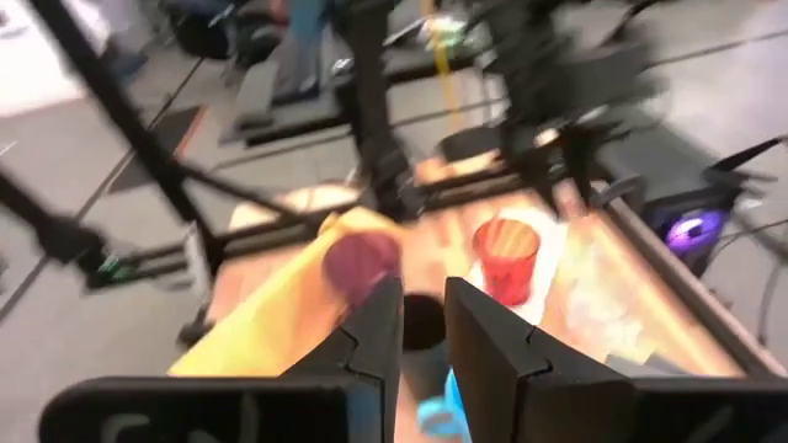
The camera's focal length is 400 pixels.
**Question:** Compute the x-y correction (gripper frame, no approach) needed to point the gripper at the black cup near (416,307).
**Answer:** right by 1.8 centimetres, down by 18.2 centimetres

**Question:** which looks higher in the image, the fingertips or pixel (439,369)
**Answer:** the fingertips

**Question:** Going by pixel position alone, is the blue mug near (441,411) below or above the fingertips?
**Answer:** below

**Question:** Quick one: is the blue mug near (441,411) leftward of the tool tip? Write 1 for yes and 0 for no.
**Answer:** 0

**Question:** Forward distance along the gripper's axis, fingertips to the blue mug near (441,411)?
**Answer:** 20.5 centimetres

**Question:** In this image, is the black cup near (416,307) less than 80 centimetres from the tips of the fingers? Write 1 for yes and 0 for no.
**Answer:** 1

